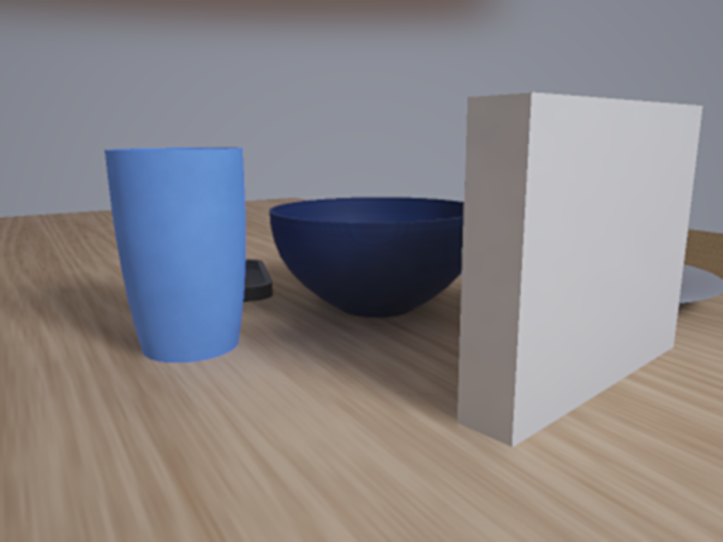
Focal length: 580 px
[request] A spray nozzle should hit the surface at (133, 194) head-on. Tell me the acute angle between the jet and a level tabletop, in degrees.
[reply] Around 1°
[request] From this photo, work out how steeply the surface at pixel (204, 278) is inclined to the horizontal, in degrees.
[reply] Around 85°
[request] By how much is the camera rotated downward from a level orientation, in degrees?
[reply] Around 13°
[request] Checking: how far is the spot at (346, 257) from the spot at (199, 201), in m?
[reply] Around 0.11 metres
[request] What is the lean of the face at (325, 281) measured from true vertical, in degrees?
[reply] Around 35°
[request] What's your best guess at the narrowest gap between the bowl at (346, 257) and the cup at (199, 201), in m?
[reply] Around 0.03 metres
